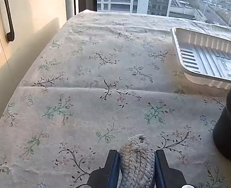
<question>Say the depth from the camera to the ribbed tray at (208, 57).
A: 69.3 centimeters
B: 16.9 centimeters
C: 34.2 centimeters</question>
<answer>C</answer>
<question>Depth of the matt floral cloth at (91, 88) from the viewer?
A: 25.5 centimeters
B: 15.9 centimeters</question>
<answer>A</answer>
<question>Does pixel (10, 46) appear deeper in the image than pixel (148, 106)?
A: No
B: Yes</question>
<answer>B</answer>
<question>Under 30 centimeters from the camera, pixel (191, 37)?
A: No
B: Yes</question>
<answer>A</answer>
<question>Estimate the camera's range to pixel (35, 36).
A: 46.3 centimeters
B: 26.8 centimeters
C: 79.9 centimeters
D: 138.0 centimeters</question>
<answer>A</answer>
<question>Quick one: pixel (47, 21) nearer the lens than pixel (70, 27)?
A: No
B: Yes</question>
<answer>A</answer>
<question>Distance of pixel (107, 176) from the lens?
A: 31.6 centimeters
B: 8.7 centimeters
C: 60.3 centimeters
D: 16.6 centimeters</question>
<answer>B</answer>
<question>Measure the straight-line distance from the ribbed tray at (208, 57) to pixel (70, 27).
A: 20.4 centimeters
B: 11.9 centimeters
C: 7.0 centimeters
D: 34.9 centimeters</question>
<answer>D</answer>
